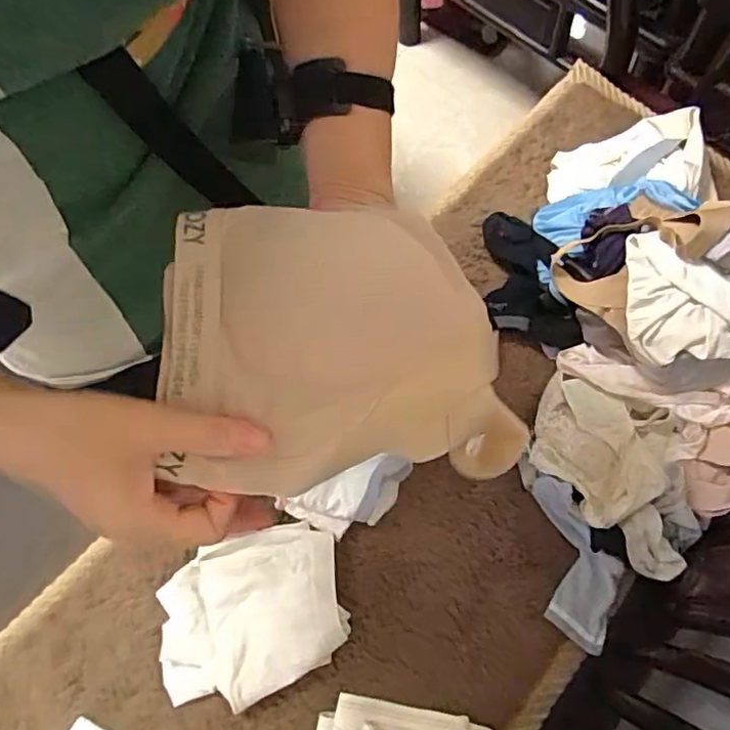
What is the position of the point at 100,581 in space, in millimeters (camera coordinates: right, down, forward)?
(-286, 240, 723)

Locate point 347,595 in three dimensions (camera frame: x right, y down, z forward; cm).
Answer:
(-1.3, 25.6, 68.8)

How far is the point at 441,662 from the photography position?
660mm

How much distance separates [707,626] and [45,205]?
0.673m

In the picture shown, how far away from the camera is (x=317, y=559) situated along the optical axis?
67.5 centimetres

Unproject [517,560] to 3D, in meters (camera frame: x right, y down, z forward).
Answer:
(0.181, 0.226, 0.690)

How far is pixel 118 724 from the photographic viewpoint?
0.667 metres

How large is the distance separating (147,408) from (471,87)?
4.369ft

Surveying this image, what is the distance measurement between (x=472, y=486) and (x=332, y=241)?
444 millimetres

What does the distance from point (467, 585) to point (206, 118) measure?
1.797ft

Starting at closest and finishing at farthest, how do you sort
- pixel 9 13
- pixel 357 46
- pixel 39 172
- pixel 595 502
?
pixel 9 13 → pixel 357 46 → pixel 39 172 → pixel 595 502

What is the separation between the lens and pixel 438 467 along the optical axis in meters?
0.734

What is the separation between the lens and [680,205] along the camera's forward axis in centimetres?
74.8

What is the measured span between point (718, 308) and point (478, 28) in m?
1.197

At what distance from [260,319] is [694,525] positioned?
22.49 inches

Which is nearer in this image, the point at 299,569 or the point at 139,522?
the point at 139,522

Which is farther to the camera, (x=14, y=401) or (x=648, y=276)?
(x=648, y=276)

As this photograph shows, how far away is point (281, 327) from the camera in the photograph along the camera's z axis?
0.350 metres

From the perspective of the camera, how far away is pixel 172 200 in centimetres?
53.6

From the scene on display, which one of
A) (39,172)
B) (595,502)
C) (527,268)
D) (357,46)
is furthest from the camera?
(527,268)

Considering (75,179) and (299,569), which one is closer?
(75,179)

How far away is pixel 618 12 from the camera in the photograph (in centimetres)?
82.9

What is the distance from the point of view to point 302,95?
0.407 metres
